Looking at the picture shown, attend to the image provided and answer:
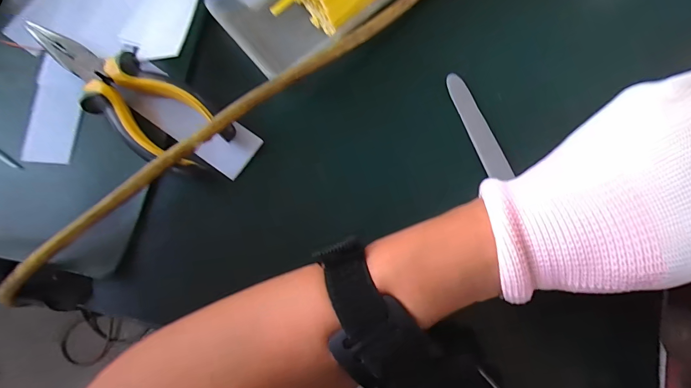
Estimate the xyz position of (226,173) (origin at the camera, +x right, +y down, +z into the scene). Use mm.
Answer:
(-77, -13, 235)

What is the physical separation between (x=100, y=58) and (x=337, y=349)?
0.239 m

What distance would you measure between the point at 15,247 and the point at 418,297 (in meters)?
0.250

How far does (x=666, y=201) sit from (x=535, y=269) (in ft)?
0.160

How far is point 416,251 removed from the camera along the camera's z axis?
0.509 feet

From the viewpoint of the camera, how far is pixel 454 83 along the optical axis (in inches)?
9.54

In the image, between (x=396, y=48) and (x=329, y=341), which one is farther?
(x=396, y=48)

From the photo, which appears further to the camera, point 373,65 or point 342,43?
point 373,65

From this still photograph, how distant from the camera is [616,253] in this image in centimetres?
13.2

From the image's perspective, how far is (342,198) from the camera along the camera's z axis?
0.935ft

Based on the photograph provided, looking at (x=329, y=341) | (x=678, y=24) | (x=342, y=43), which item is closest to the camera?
(x=329, y=341)

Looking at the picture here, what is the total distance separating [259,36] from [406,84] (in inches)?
4.70

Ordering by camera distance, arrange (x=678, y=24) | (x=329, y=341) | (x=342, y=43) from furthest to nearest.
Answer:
1. (x=678, y=24)
2. (x=342, y=43)
3. (x=329, y=341)

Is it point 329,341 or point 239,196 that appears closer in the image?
point 329,341

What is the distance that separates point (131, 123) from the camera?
0.230 meters

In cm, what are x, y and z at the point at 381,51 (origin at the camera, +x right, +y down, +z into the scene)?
(2.8, -10.9, 27.9)

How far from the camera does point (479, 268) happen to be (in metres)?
0.148

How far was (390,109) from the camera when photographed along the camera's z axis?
297mm

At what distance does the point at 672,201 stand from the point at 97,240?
27.5cm

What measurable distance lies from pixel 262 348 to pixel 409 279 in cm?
7.3

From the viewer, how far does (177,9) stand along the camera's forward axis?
260mm

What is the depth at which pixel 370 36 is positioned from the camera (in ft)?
0.771

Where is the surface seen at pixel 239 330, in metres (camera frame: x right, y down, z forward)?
(-0.049, 0.063, 0.168)
